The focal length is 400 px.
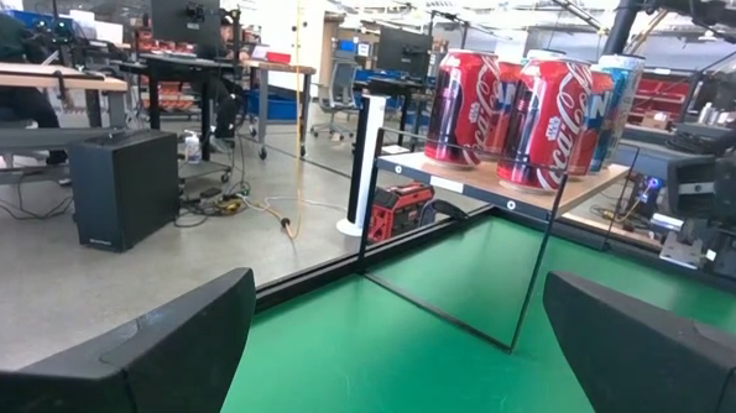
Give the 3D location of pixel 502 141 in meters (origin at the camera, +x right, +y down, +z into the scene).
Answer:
(0.146, -0.070, 0.436)

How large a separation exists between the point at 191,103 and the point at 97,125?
103.3 cm

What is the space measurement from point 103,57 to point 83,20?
0.287 metres

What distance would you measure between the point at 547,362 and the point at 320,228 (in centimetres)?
228.2

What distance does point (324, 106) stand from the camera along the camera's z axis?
4557mm

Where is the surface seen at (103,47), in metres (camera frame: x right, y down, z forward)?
(-1.564, -0.938, 2.352)

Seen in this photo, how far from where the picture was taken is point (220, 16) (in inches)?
107.49

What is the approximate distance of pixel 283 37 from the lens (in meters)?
4.167

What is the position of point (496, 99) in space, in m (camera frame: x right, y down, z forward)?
(0.134, -0.111, 0.420)

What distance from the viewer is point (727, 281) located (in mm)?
570

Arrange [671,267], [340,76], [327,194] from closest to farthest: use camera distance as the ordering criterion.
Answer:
[671,267] < [327,194] < [340,76]

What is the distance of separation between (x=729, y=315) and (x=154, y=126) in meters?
2.816

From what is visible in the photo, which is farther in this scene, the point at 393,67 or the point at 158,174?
the point at 393,67

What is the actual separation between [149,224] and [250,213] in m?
0.664

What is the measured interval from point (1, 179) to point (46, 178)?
199mm

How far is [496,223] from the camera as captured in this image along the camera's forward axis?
696 millimetres

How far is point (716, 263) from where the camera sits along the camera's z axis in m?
0.593

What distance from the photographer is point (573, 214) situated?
73.6 centimetres

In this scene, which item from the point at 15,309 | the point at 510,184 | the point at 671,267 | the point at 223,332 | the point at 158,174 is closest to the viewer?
the point at 223,332

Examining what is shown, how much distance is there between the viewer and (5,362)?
1.233 meters

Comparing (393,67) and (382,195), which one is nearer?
(382,195)

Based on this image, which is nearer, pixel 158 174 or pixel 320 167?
pixel 158 174

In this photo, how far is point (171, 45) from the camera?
8.592ft
